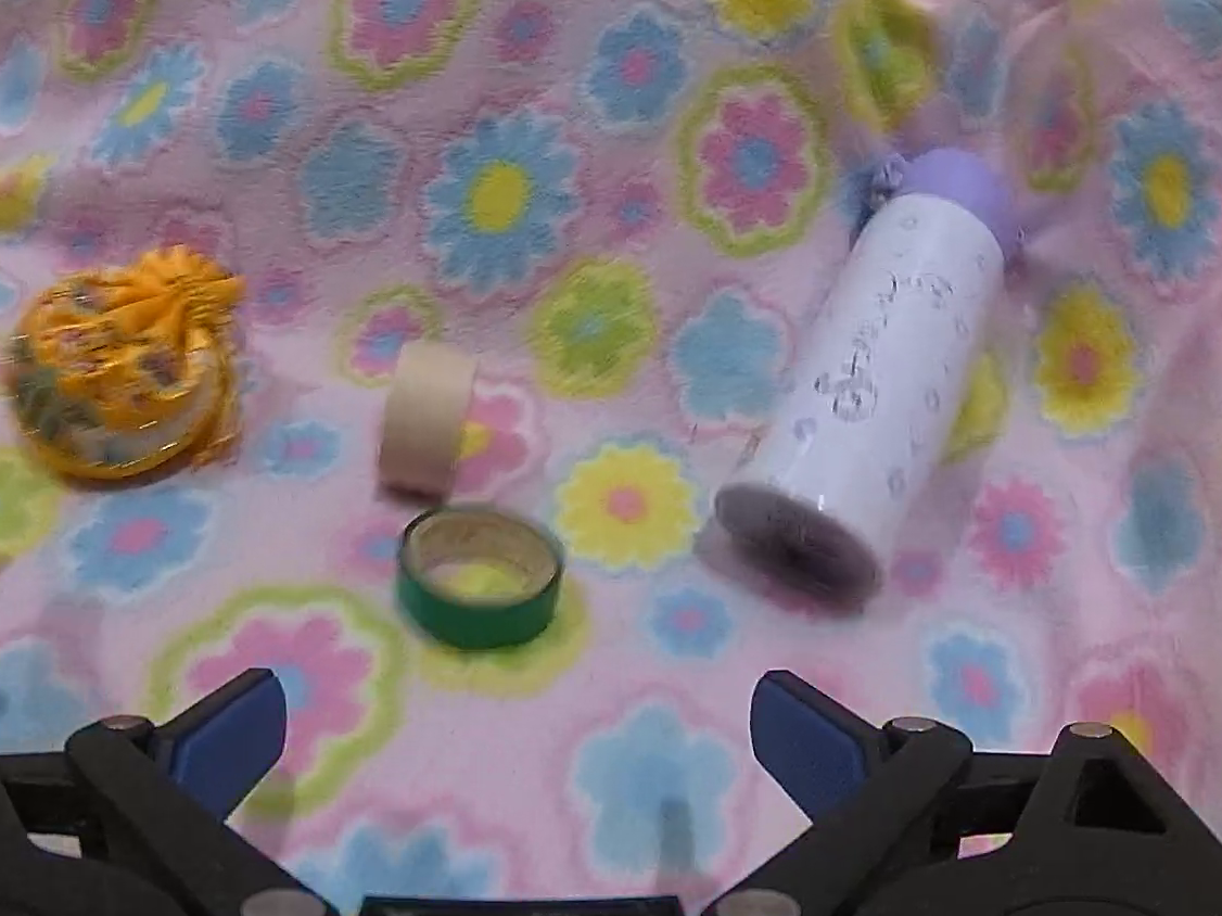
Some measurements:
> In terms of actual size, which is smaller: the beige tape near (427,418) or the bottle near (875,385)?
The beige tape
> From this view, does the green tape near (481,575) appear wider than 8.1 cm?
No
> Horizontally in the photo, is the path from the pouch near (126,380) to the bottle near (875,385) to the right or to the left?
Right
> The pouch near (126,380) doesn't move. Which way, right or left, does the beige tape near (427,418) need to travel in the image to reach it?
Left
> For the green tape near (481,575) to end up at the bottle near (875,385), does it shift right or left?
Right
> Starting at the green tape near (481,575) in the picture, would you move down or up to reach the bottle near (875,385)?
Up
> In the image, is the green tape near (481,575) down or up with respect to the beige tape near (427,418)?
Down
